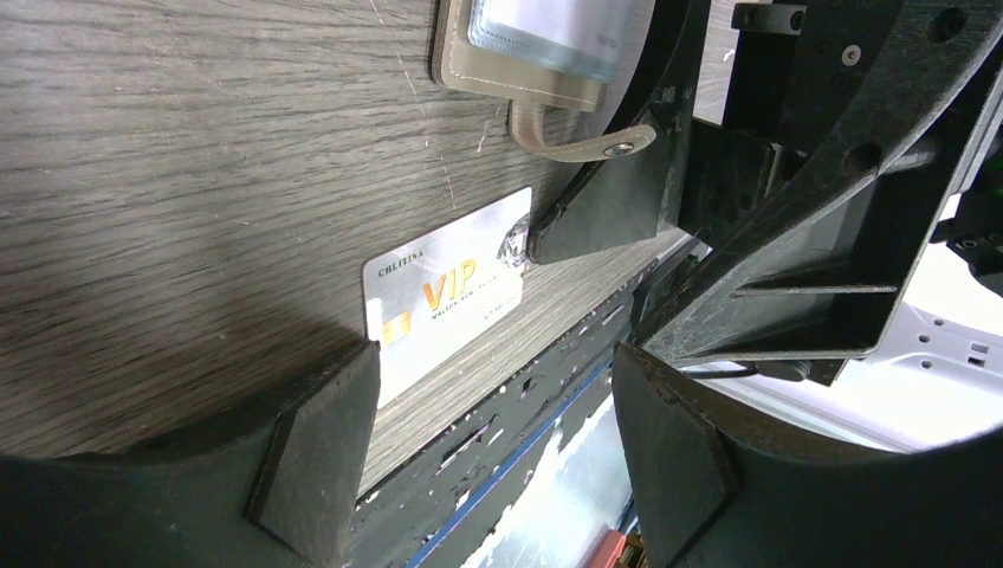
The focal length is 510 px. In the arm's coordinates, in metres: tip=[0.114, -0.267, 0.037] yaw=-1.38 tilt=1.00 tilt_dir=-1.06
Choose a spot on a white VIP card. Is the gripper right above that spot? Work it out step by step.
White VIP card: at (444, 284)
Where the gripper would land: (415, 313)
Error right in the image ≈ 0.014 m
Error up in the image ≈ 0.003 m
Image right, in the arm's axes = (cos(yaw), sin(yaw)) = (cos(-1.38), sin(-1.38)) = (0.190, -0.982)
Image up, in the arm's axes = (-sin(yaw), cos(yaw)) = (0.982, 0.190)
Move = error right * image right + error up * image up = 0.014 * (0.190, -0.982) + 0.003 * (0.982, 0.190) = (0.006, -0.013) m
New position = tip + move = (0.114, -0.267) + (0.006, -0.013) = (0.120, -0.280) m
Distance to move = sqrt(0.006^2 + (-0.013)^2) = 0.014 m
Lined up (within 0.02 m)? 0.014 < 0.02, so yes
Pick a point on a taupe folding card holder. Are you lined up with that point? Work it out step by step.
Taupe folding card holder: at (474, 70)
Where the gripper would land: (415, 313)
Error right in the image ≈ 0.026 m
Error up in the image ≈ 0.069 m
Image right, in the arm's axes = (cos(yaw), sin(yaw)) = (cos(-1.38), sin(-1.38)) = (0.190, -0.982)
Image up, in the arm's axes = (-sin(yaw), cos(yaw)) = (0.982, 0.190)
Move = error right * image right + error up * image up = 0.026 * (0.190, -0.982) + 0.069 * (0.982, 0.190) = (0.073, -0.012) m
New position = tip + move = (0.114, -0.267) + (0.073, -0.012) = (0.187, -0.279) m
Distance to move = sqrt(0.073^2 + (-0.012)^2) = 0.074 m
Lined up (within 0.02 m)? 0.074 >= 0.02, so no
